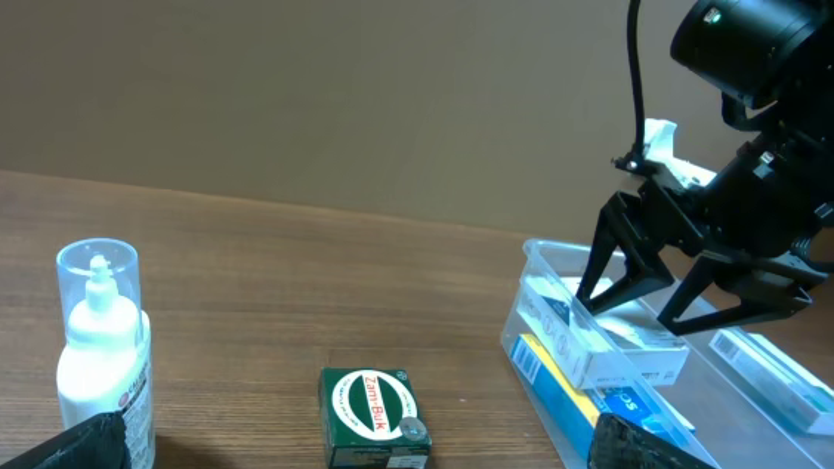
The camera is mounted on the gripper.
> If the camera pans right, will the bottle seen at 105,370 drift toward the middle of the frame?
[a] yes [b] no
b
> If the bottle seen at 105,370 were moved to the opposite side of the gripper, would it then be to the right of the gripper from the camera's view?
[a] yes [b] no
a
